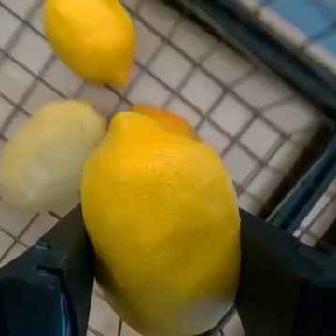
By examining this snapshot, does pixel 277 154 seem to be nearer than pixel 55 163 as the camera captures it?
No

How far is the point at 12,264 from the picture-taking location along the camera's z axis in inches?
2.39

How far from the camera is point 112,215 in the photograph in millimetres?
78

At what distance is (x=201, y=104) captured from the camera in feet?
0.739

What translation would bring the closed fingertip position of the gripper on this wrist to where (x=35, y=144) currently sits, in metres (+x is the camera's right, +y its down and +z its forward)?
(-0.069, -0.031, 0.050)

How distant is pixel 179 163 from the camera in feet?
0.269

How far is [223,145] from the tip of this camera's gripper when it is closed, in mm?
135

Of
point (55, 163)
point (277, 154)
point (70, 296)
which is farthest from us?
point (277, 154)

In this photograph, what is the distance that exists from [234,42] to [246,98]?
0.136 ft

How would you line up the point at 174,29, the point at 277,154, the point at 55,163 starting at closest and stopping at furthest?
the point at 55,163 < the point at 174,29 < the point at 277,154

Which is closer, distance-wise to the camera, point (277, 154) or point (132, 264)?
point (132, 264)

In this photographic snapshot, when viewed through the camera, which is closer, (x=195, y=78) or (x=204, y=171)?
(x=204, y=171)

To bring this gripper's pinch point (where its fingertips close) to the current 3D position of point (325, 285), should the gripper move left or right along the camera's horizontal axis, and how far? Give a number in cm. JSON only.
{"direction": "right", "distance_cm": 3.3}

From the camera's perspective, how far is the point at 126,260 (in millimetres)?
79

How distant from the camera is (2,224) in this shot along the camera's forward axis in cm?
21.5

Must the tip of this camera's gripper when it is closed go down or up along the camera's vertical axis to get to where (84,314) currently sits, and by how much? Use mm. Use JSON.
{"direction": "down", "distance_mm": 21}

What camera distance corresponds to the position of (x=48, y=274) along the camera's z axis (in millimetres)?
58

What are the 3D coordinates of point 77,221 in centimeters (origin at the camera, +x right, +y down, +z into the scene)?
(-2.6, 1.5, 8.5)

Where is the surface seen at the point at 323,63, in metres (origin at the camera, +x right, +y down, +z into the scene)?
(0.101, -0.069, 0.213)

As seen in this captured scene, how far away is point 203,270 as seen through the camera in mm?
82

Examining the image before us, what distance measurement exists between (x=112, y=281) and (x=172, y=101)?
0.527 feet

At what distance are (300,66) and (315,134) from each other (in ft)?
0.182

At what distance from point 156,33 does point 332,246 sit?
202 millimetres

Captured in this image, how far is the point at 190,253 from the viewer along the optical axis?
0.081 metres

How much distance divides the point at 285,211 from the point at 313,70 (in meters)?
0.097

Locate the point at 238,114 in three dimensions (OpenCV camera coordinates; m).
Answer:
(0.051, -0.039, 0.230)

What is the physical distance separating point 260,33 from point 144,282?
184 millimetres
